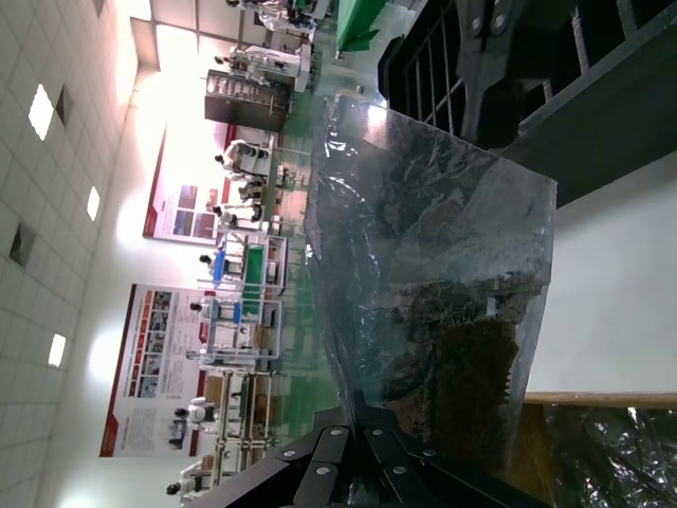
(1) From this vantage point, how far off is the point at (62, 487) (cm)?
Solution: around 564.3 cm
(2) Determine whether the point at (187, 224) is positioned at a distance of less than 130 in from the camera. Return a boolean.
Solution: false
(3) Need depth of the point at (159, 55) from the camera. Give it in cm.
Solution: around 706.2 cm
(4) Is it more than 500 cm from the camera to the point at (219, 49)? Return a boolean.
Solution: true
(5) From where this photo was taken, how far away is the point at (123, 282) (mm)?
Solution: around 6335 mm
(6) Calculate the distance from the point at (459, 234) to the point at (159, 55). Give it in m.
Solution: around 8.263 m
